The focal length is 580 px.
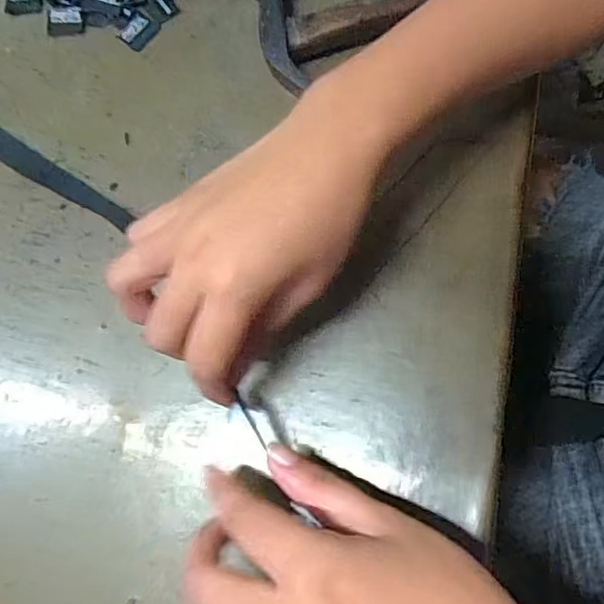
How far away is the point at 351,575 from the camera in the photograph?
206 millimetres

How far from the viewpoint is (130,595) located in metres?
0.296

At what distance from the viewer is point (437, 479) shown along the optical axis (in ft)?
0.914

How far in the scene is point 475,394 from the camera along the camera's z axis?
286mm

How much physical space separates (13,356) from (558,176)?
42.1 cm

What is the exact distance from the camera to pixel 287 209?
0.230m

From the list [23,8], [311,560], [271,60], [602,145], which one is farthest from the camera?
[602,145]

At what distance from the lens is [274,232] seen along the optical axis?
229 mm

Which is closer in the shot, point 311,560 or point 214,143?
point 311,560

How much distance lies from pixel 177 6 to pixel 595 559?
17.88 inches

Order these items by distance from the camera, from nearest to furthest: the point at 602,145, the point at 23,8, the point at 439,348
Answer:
the point at 439,348, the point at 23,8, the point at 602,145

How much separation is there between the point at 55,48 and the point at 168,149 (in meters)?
0.120

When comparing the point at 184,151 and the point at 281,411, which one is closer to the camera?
the point at 281,411

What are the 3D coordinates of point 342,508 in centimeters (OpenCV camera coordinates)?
(1.8, 8.2, 24.2)

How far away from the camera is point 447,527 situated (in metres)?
0.273

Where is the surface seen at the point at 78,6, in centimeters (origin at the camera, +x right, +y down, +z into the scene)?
(-15.2, -20.4, 39.8)

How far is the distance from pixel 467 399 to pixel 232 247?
14.2 centimetres

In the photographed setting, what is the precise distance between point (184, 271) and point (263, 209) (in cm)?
4.1

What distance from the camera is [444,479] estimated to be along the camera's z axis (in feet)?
0.911

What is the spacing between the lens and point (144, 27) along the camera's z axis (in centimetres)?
38.6

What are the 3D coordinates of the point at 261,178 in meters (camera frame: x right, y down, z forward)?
(-0.016, -0.051, 0.237)

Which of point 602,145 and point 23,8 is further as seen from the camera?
point 602,145

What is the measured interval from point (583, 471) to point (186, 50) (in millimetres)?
381
